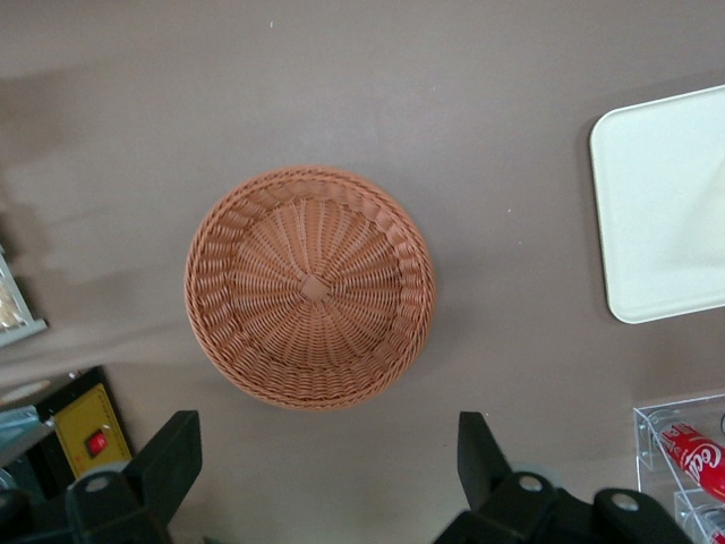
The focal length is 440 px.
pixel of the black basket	black basket not visible
3D dist pixel (642, 286) to pixel (583, 65)	28 centimetres
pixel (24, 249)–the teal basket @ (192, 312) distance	not in frame
can see the basket	yes
distance camera to pixel (465, 364)	58 centimetres
